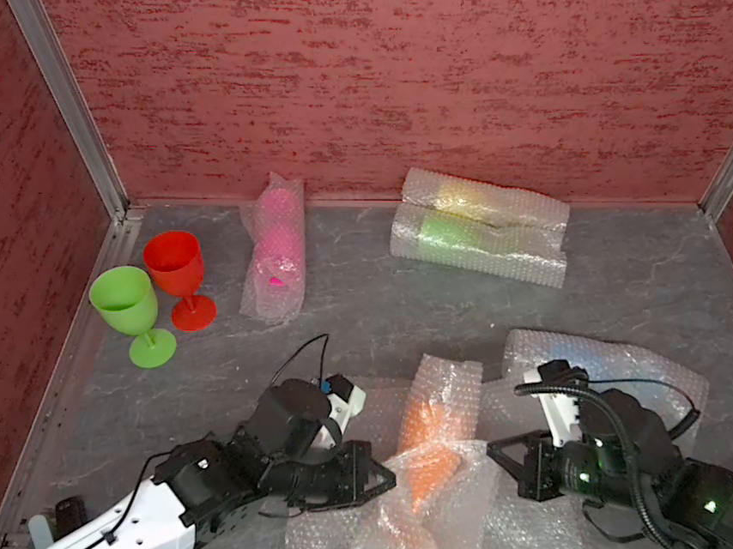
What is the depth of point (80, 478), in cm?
89.5
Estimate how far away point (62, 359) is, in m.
1.068
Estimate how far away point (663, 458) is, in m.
0.572
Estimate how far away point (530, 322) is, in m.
1.063
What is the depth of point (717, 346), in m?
1.039
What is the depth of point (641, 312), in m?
1.083
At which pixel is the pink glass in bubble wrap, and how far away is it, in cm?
(275, 267), 103.2 cm
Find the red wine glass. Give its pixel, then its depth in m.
(175, 260), 0.955 m
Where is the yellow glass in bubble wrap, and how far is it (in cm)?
(493, 204), 112.7 cm
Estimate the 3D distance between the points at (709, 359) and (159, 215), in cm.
102.7
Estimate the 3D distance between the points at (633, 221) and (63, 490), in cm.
108.0
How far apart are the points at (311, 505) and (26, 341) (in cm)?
57.2
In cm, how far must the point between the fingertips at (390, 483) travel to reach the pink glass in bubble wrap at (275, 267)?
42.9
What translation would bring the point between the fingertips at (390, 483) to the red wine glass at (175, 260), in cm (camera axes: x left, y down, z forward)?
33.0, -27.0, 20.6
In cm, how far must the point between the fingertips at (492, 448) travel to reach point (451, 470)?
5.8
